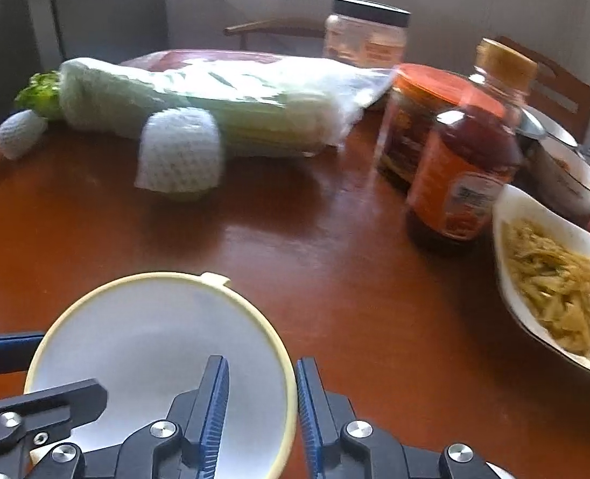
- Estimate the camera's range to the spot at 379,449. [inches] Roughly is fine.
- approx. 3 in
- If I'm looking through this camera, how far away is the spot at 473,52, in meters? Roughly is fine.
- approx. 0.94 m
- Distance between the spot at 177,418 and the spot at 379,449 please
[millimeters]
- approx. 56 mm
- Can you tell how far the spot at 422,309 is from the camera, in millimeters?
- approx. 197 mm
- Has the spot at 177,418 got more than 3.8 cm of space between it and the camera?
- yep
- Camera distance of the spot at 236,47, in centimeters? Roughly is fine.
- approx. 111 cm
